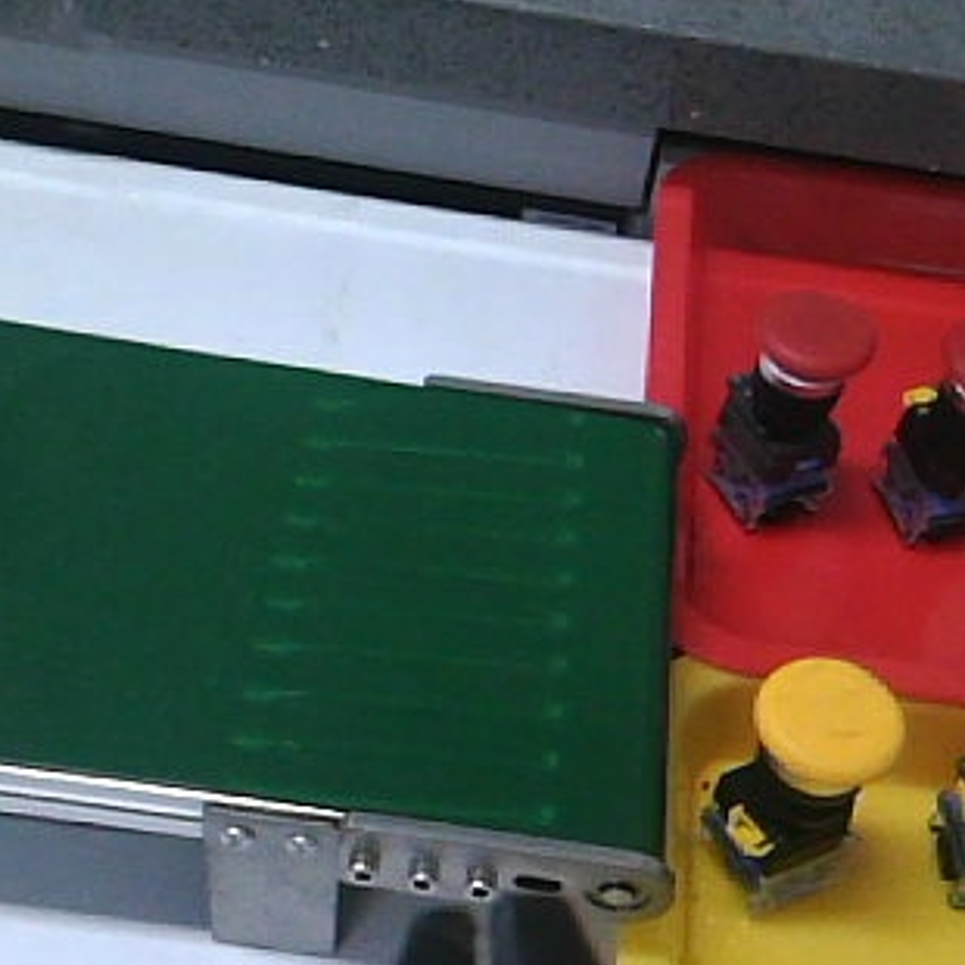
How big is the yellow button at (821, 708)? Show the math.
Real span: about 3.7 cm
Endpoints: (798, 661), (861, 787)
Span in the image = sqrt((861 - 798)^2 + (787 - 661)^2) = 141 px
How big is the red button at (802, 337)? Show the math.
Real span: about 3.6 cm
Endpoints: (761, 337), (876, 337)
Span in the image = 876 - 761 = 115 px
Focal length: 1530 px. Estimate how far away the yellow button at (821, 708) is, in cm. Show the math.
Distance from the camera = focal length * real span / span in the image = 1530 * 3.7 / 141 = 40.1 cm
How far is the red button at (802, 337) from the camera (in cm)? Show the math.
Distance from the camera = focal length * real span / span in the image = 1530 * 3.6 / 115 = 47.9 cm
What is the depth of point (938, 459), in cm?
50.2
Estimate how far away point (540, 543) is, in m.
0.424
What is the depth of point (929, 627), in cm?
50.5
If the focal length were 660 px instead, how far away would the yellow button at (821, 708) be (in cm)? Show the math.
Distance from the camera = focal length * real span / span in the image = 660 * 3.7 / 141 = 17.3 cm
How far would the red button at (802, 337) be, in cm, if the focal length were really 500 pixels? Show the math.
Distance from the camera = focal length * real span / span in the image = 500 * 3.6 / 115 = 15.7 cm
